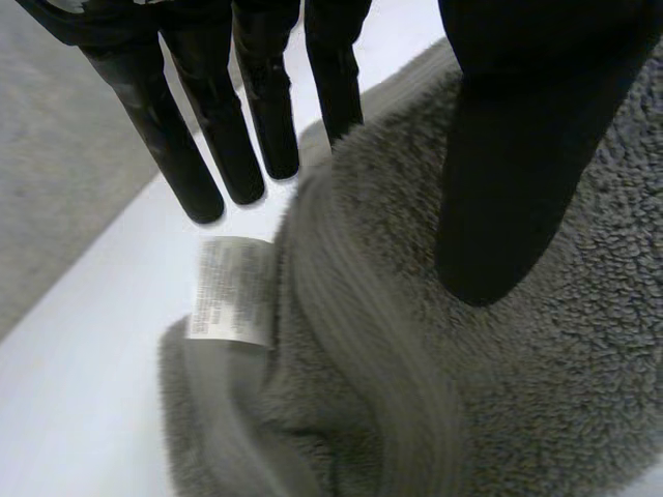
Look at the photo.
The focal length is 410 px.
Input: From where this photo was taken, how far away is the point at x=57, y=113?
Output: The scene depth at the point at x=57, y=113 is 49.2 cm.
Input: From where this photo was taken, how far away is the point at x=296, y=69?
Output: The scene depth at the point at x=296, y=69 is 51.8 cm.
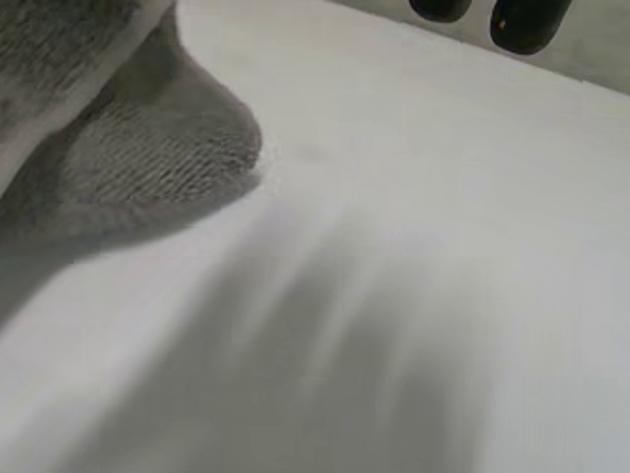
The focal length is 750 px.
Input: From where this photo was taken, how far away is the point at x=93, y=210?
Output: The scene depth at the point at x=93, y=210 is 23.8 cm.
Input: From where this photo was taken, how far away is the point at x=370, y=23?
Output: The scene depth at the point at x=370, y=23 is 63.3 cm.
